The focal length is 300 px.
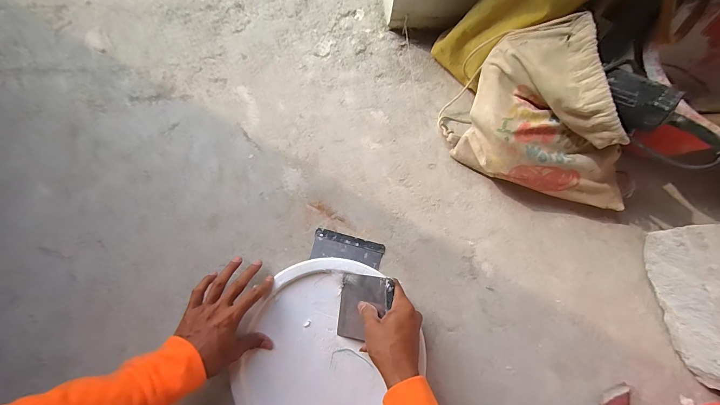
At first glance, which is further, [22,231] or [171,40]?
[171,40]

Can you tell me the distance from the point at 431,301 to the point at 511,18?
469 millimetres

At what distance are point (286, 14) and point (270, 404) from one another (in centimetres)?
72.4

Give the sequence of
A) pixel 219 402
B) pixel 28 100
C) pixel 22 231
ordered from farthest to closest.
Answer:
pixel 28 100
pixel 22 231
pixel 219 402

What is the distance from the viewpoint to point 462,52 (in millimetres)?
557

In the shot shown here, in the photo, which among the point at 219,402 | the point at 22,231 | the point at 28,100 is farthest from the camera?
the point at 28,100

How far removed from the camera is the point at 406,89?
60.3 cm

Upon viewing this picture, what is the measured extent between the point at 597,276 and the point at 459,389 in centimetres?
30.9

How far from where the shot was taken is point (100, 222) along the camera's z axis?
0.527 metres

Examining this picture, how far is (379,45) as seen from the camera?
0.627 meters

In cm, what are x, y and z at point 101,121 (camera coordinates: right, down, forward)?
(-49.1, -15.3, 57.5)

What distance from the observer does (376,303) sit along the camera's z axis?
18.22 inches

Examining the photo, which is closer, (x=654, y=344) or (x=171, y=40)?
(x=654, y=344)

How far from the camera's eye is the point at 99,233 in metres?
0.524

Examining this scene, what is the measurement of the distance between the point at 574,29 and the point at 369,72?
0.338 meters

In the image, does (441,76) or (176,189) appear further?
(441,76)

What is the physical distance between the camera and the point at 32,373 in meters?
0.462

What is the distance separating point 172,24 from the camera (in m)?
0.629

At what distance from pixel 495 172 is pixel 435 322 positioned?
271mm

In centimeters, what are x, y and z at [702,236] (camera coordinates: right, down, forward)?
(49.1, 4.8, 43.4)

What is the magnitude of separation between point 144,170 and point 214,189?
134mm

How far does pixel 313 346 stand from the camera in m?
0.490

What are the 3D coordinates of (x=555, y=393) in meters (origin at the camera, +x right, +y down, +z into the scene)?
(0.308, 0.301, 0.478)
